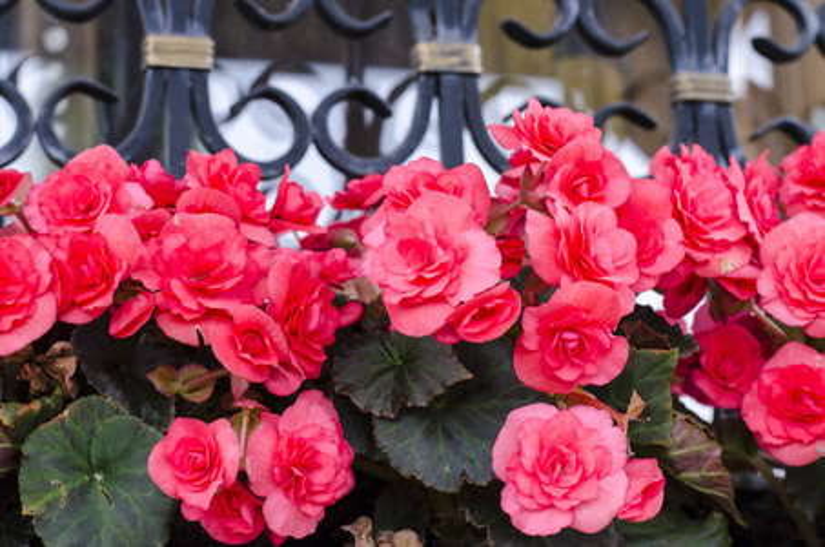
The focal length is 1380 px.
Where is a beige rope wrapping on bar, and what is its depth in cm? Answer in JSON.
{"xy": [179, 51], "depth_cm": 84.7}
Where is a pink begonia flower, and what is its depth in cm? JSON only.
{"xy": [299, 465], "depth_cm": 62.3}
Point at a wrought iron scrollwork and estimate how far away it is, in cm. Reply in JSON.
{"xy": [381, 112], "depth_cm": 89.4}
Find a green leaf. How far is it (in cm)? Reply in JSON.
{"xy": [458, 422], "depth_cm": 65.6}
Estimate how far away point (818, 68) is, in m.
1.146
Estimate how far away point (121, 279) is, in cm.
63.7
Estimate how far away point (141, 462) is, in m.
0.629
